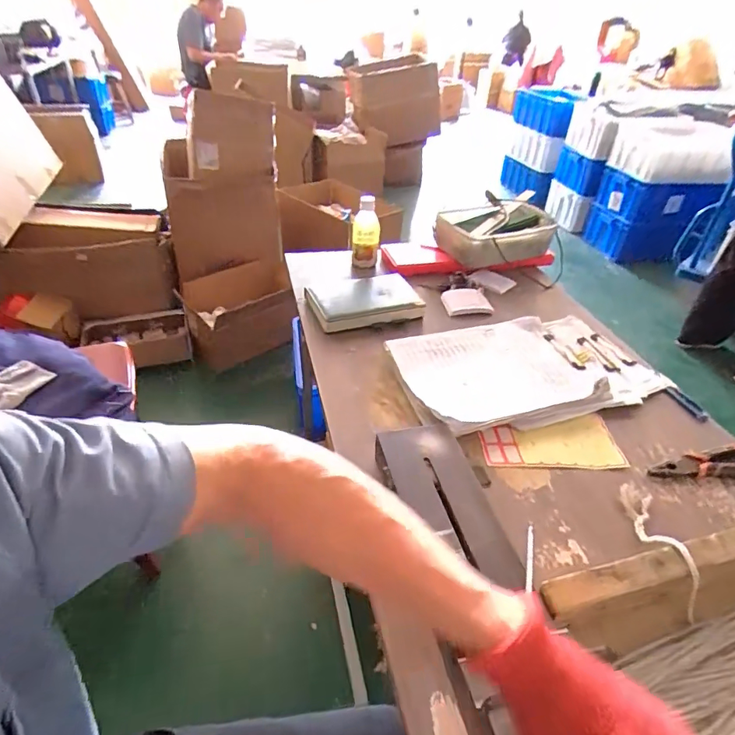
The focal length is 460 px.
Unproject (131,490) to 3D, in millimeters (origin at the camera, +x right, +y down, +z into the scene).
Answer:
(-128, 67, 253)

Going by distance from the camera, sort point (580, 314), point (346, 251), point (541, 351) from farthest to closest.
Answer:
point (346, 251) > point (580, 314) > point (541, 351)

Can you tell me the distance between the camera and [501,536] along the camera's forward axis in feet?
1.697

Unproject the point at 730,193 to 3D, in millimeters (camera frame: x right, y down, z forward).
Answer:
(1458, -698, 1866)

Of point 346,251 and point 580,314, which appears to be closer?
point 580,314

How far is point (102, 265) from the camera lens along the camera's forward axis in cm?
169.2

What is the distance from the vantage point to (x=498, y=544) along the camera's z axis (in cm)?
51.3

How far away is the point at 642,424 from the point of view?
2.310 feet

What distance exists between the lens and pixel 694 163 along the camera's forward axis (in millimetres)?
2020

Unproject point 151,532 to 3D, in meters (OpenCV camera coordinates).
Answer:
(-0.124, 0.095, 0.267)

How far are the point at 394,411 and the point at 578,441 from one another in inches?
10.52

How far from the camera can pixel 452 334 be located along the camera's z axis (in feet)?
2.633

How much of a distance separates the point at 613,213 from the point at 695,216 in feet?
1.388

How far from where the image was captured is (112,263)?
66.93 inches

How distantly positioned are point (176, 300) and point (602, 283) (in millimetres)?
1775

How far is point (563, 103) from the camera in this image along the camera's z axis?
241.5 centimetres

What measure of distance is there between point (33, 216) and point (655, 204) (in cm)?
254.9

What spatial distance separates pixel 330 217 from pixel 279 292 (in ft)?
1.538

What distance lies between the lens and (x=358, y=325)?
84.8 centimetres

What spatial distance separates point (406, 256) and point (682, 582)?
0.802 m

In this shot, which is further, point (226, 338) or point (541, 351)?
point (226, 338)

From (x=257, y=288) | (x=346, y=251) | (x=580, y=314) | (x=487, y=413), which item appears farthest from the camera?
(x=257, y=288)

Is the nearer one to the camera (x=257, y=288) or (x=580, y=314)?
(x=580, y=314)
